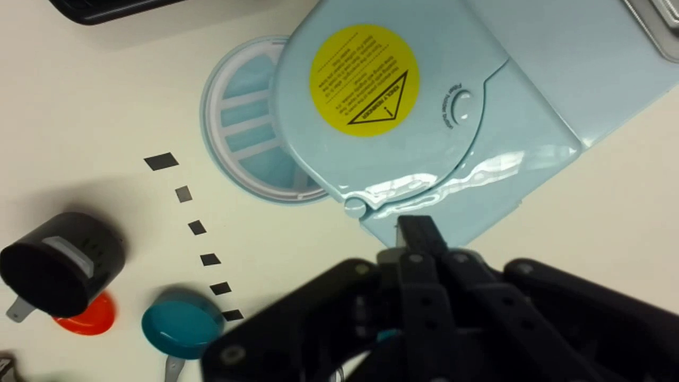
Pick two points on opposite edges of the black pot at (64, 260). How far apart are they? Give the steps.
Actual size ≈ 10.4 cm
Edge pixels: (32, 231), (99, 293)
Size in the image = sqrt((99 - 32)^2 + (293 - 231)^2) = 91 px
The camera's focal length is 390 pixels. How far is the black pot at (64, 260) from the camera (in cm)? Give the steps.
Depth = focal length * actual size / size in the image = 390 * 10.4 / 91 = 44.6 cm
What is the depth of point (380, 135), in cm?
24.1
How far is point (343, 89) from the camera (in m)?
0.232
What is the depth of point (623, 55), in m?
0.218
